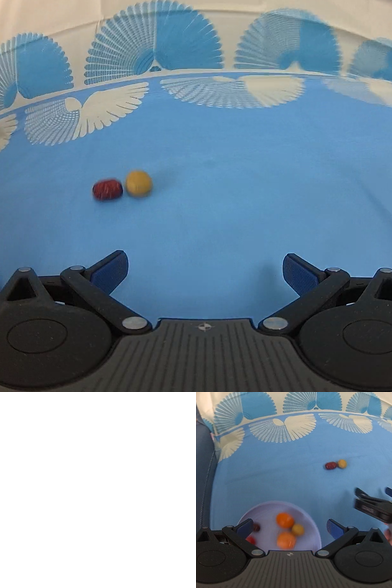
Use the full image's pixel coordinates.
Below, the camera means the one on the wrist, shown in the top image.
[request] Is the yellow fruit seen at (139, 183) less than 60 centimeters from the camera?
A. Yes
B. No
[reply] A
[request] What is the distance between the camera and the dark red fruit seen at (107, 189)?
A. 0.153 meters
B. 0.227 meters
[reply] B
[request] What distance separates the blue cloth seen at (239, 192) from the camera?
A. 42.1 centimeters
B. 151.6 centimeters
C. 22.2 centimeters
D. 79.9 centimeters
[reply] C
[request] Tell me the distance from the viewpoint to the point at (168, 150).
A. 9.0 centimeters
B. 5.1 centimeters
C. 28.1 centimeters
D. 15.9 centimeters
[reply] C
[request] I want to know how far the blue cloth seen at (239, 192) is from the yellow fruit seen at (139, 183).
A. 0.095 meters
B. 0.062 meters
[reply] A
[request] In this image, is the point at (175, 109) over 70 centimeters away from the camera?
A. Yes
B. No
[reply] B
